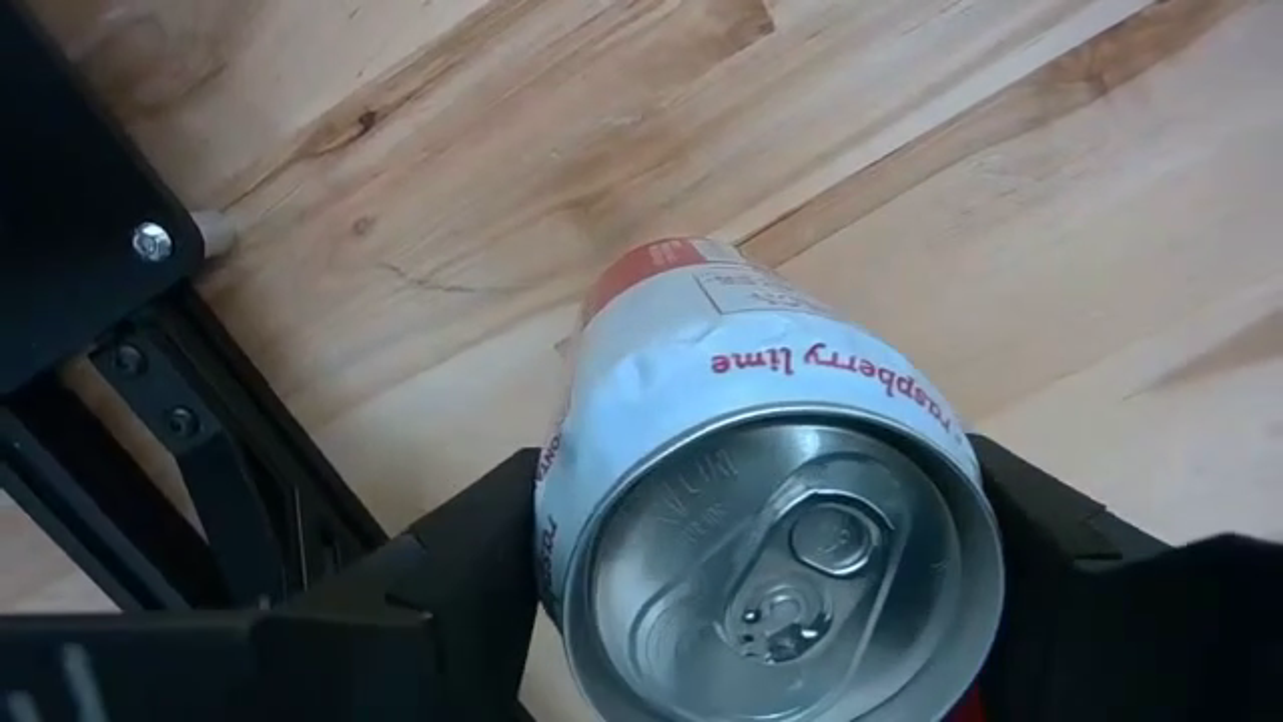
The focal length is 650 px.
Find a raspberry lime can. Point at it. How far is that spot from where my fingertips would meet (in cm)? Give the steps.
Where the fingertips would meet: pixel (705, 480), depth ≈ 11.0 cm
Raspberry lime can: pixel (772, 512), depth ≈ 7.3 cm
Forward = object depth - fingertip depth = 7.3 - 11.0 = -3.7 cm
Right of the fingertips ≈ 0.4 cm
Down from the fingertips ≈ -0.3 cm
Straight-line distance = sqrt(forward^2 + right^2 + down^2) = sqrt((-3.7)^2 + 0.4^2 + (-0.3)^2) = 3.7 cm
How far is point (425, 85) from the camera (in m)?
0.176
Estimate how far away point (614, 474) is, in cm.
7.3
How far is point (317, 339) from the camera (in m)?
0.198
